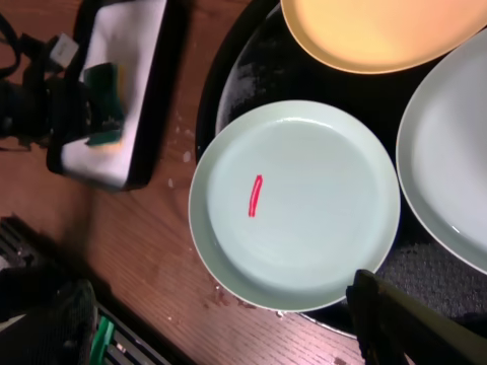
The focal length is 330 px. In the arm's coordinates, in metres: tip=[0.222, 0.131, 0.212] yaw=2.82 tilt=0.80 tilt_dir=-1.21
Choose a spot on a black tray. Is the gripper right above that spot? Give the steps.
Black tray: pixel (242, 61)
Going straight down, the gripper lands at: (353, 259)
Error right in the image ≈ -0.101 m
Error up in the image ≈ 0.205 m
Image right, in the arm's axes = (cos(yaw), sin(yaw)) = (cos(2.82), sin(2.82)) = (-0.949, 0.316)
Image up, in the arm's axes = (-sin(yaw), cos(yaw)) = (-0.316, -0.949)
Move = error right × image right + error up × image up = -0.101 × (-0.949, 0.316) + 0.205 × (-0.316, -0.949) = (0.031, -0.226) m
Goal = tip + move = (0.222, 0.131) + (0.031, -0.226) = (0.253, -0.095) m
Length of the move = √(0.031² + (-0.226)²) = 0.228 m
Lined up (within 0.02 m)? 0.228 ≥ 0.02, so no
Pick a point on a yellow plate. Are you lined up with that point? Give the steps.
Yellow plate: pixel (390, 31)
Going straight down, the gripper lands at: (353, 259)
Error right in the image ≈ 0.041 m
Error up in the image ≈ 0.186 m
Image right, in the arm's axes = (cos(yaw), sin(yaw)) = (cos(2.82), sin(2.82)) = (-0.949, 0.316)
Image up, in the arm's axes = (-sin(yaw), cos(yaw)) = (-0.316, -0.949)
Move = error right × image right + error up × image up = 0.041 × (-0.949, 0.316) + 0.186 × (-0.316, -0.949) = (-0.098, -0.164) m
Goal = tip + move = (0.222, 0.131) + (-0.098, -0.164) = (0.124, -0.033) m
Length of the move = √((-0.098)² + (-0.164)²) = 0.191 m
Lined up (within 0.02 m)? 0.191 ≥ 0.02, so no
